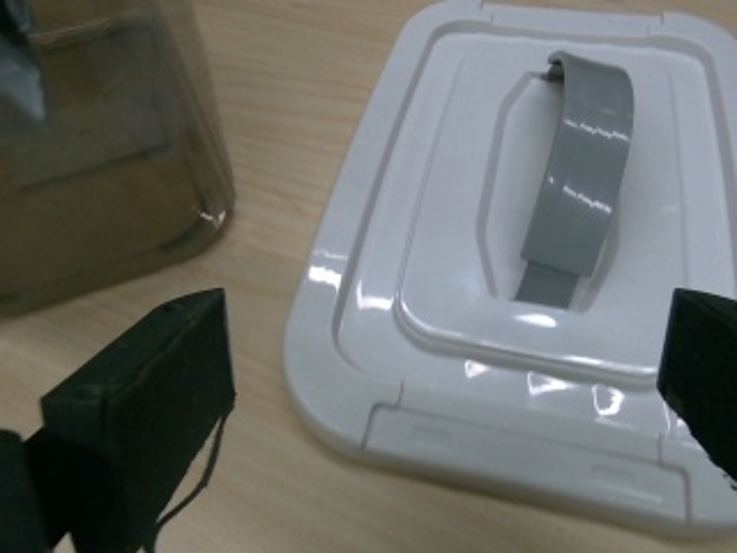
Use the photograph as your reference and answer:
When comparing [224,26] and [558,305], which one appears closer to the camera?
[558,305]

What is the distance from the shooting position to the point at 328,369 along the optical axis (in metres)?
0.16

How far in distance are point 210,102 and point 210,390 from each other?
8.35 inches

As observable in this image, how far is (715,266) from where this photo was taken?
0.587 feet

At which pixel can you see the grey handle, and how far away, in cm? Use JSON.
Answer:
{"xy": [576, 173], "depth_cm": 15.9}

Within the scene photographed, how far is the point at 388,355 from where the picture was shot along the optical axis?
0.17 metres

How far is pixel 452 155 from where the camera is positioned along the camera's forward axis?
222mm

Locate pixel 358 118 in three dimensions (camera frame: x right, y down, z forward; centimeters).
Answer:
(-0.5, -7.6, 24.2)

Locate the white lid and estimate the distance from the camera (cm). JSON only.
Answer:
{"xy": [537, 243], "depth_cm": 16.3}

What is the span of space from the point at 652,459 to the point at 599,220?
0.243 feet

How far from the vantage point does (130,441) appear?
2.53 inches

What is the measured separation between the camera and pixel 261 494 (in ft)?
0.52

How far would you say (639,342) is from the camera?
0.16 meters

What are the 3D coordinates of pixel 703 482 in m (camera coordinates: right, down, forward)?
(0.094, 0.058, 0.134)

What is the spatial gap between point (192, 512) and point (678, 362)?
0.14 metres

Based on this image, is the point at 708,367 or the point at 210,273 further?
the point at 210,273

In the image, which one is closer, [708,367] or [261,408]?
[708,367]

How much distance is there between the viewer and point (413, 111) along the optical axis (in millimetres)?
240

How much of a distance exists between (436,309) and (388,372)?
2.7 cm
